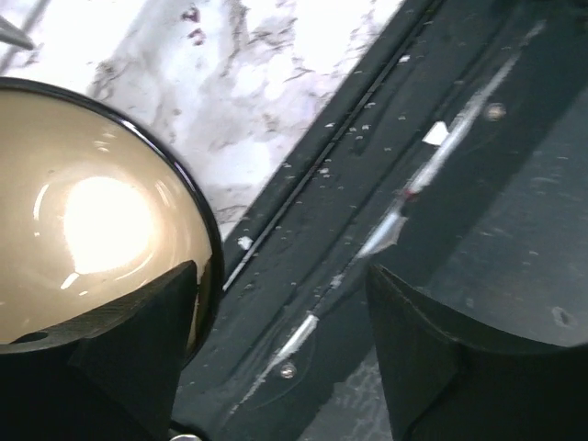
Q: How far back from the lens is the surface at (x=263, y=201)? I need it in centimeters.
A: 24.3 centimeters or so.
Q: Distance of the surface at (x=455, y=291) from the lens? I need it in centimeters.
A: The camera is 28.5 centimeters from the surface at (x=455, y=291).
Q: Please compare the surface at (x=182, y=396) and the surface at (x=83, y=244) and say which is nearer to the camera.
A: That's the surface at (x=83, y=244).
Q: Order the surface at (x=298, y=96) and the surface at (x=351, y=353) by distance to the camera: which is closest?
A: The surface at (x=298, y=96), by the look of it.
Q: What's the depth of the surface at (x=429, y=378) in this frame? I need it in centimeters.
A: The camera is 7.9 centimeters from the surface at (x=429, y=378).
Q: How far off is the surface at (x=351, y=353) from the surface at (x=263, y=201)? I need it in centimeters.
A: Around 14.1 centimeters, point to point.
